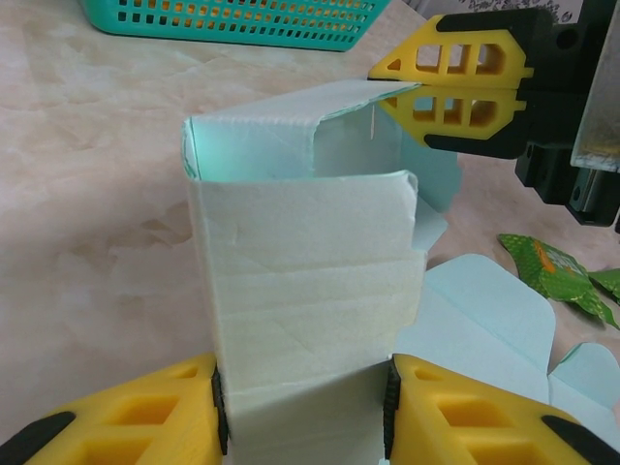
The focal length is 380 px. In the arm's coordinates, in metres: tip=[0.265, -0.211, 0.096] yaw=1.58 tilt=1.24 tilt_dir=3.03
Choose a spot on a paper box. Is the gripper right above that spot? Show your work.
Paper box: at (315, 228)
Going straight down, the gripper lands at: (306, 374)
Error right in the picture ≈ -0.014 m (as if seen from straight overhead; perspective puts the point's pixel right of the landing spot)
Error up in the picture ≈ 0.008 m
Picture right, in the arm's axes = (cos(yaw), sin(yaw)) = (cos(1.58), sin(1.58)) = (-0.009, 1.000)
Picture up, in the arm's axes = (-sin(yaw), cos(yaw)) = (-1.000, -0.009)
Move = error right × picture right + error up × picture up = -0.014 × (-0.009, 1.000) + 0.008 × (-1.000, -0.009) = (-0.008, -0.014) m
Target = tip + move = (0.265, -0.211) + (-0.008, -0.014) = (0.257, -0.225) m
Length of the move = √((-0.008)² + (-0.014)²) = 0.016 m
Lined up (within 0.02 m)? 0.016 < 0.02, so yes
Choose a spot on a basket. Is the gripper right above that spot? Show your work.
Basket: at (320, 24)
Going straight down, the gripper lands at: (306, 374)
Error right in the picture ≈ 0.025 m
Error up in the picture ≈ 0.387 m
Picture right, in the arm's axes = (cos(yaw), sin(yaw)) = (cos(1.58), sin(1.58)) = (-0.009, 1.000)
Picture up, in the arm's axes = (-sin(yaw), cos(yaw)) = (-1.000, -0.009)
Move = error right × picture right + error up × picture up = 0.025 × (-0.009, 1.000) + 0.387 × (-1.000, -0.009) = (-0.387, 0.022) m
Target = tip + move = (0.265, -0.211) + (-0.387, 0.022) = (-0.122, -0.189) m
Length of the move = √((-0.387)² + 0.022²) = 0.388 m
Lined up (within 0.02 m)? 0.388 ≥ 0.02, so no
